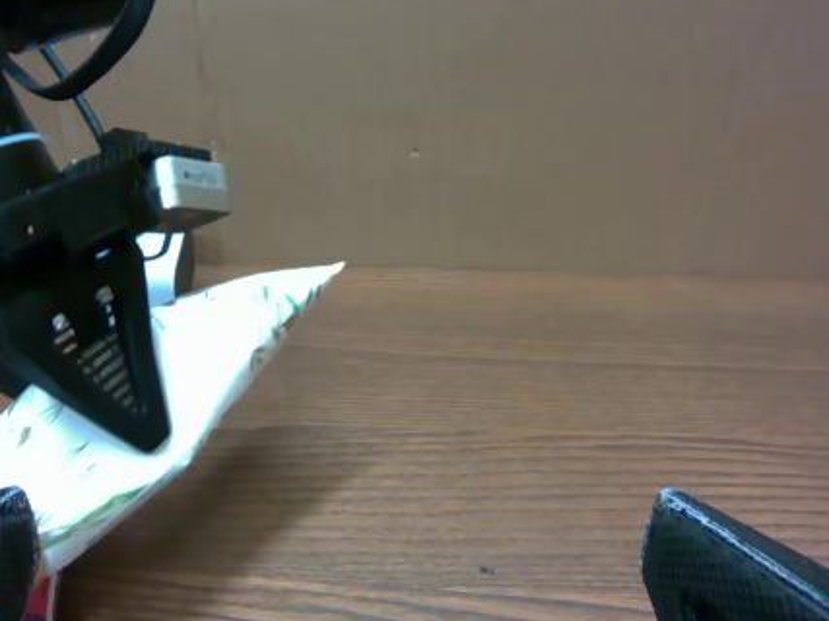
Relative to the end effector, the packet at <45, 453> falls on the left.
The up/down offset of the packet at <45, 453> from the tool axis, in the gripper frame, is 8 centimetres down.
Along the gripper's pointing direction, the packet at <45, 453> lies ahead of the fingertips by 11 centimetres.
